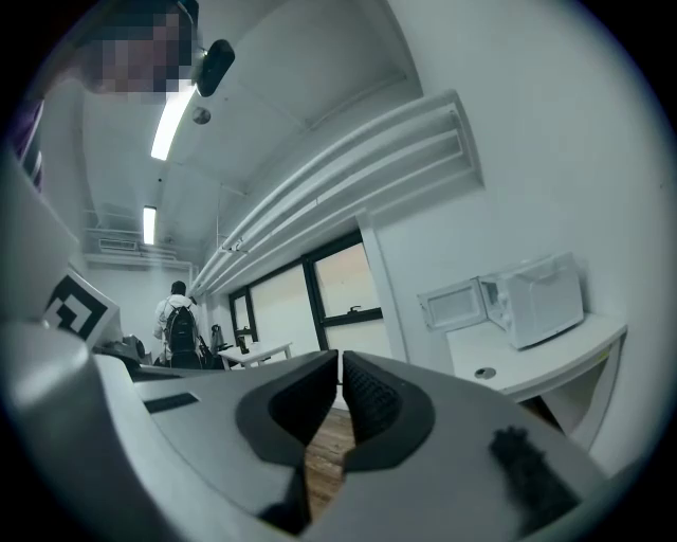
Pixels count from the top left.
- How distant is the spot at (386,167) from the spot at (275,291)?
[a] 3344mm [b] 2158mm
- b
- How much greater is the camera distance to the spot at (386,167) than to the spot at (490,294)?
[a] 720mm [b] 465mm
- b
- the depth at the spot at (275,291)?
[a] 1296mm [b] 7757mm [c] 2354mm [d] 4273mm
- c
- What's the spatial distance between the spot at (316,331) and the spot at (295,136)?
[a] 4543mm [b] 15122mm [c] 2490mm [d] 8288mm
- c
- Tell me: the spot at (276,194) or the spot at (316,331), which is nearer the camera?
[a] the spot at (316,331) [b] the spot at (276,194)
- b
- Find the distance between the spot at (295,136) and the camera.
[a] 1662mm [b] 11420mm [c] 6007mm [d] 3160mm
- a
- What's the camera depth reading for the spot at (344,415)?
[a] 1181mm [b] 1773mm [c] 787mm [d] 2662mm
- a
